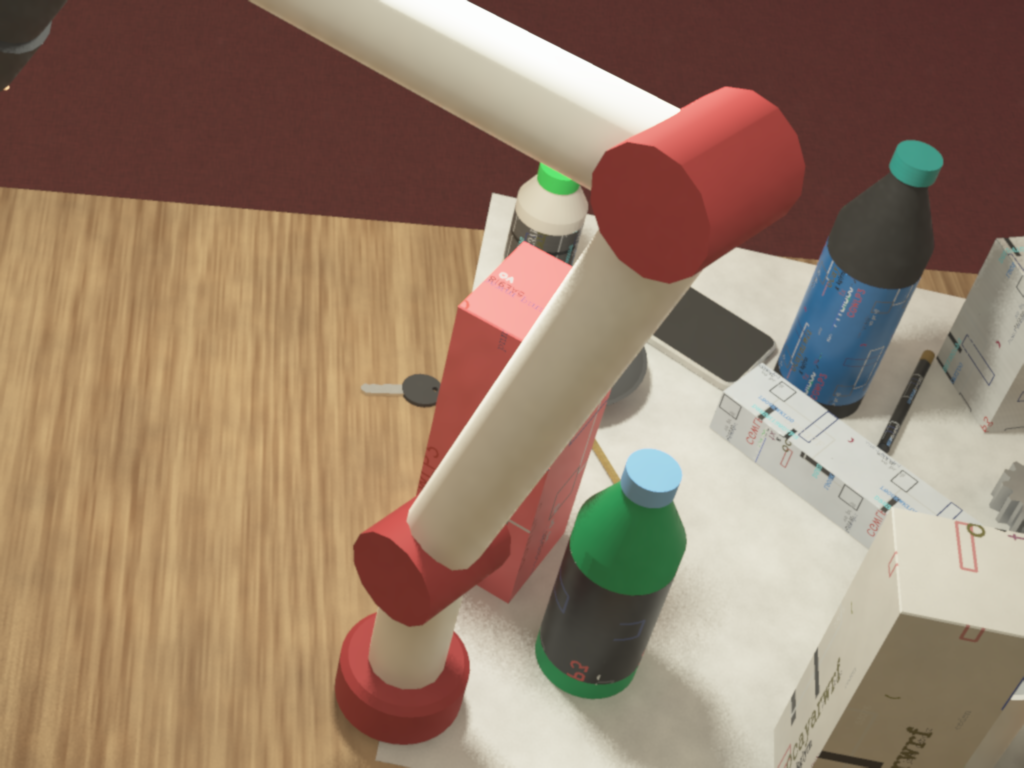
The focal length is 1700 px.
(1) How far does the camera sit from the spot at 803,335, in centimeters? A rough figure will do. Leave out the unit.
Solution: 114
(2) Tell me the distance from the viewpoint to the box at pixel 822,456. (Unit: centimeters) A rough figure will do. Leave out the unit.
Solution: 110
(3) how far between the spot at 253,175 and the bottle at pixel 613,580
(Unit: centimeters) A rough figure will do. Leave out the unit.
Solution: 175
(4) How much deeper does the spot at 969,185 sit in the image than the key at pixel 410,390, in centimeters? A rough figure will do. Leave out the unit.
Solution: 175
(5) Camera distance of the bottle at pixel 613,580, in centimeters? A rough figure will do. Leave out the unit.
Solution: 90
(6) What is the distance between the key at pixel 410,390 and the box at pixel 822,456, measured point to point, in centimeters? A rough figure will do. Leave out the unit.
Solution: 27
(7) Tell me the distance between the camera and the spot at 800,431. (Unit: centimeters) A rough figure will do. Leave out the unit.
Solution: 111
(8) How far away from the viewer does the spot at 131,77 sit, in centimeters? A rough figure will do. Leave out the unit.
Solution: 265
